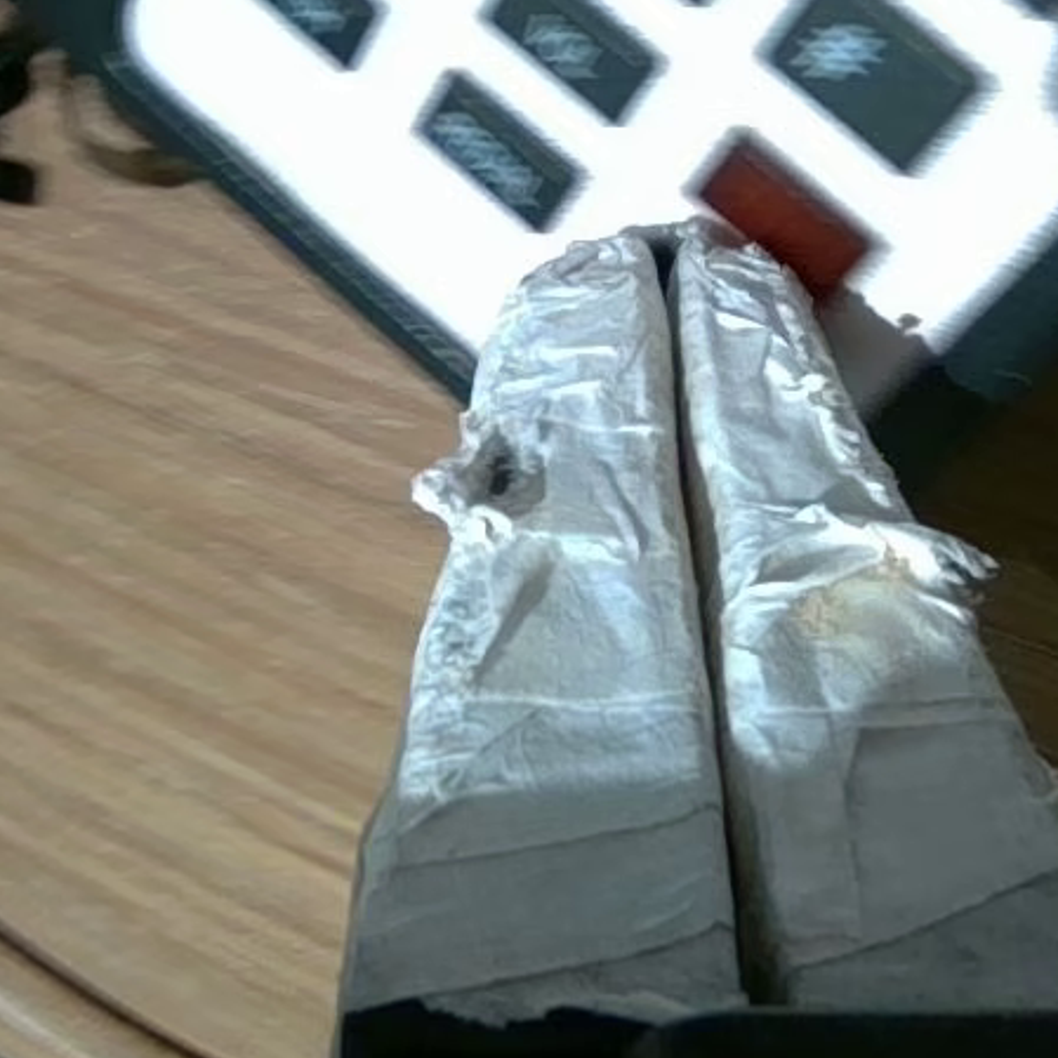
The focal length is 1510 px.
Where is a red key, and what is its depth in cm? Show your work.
Position in the image: (769, 203)
Edges: (716, 158), (848, 272)
Span in the image = sqrt((848 - 716)^2 + (272 - 158)^2) = 174 px
Real span: about 1.4 cm
Distance = focal length * real span / span in the image = 1510 * 1.4 / 174 = 12.1 cm
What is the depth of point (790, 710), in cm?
7.9
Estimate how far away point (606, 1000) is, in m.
0.067
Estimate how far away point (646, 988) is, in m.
0.068
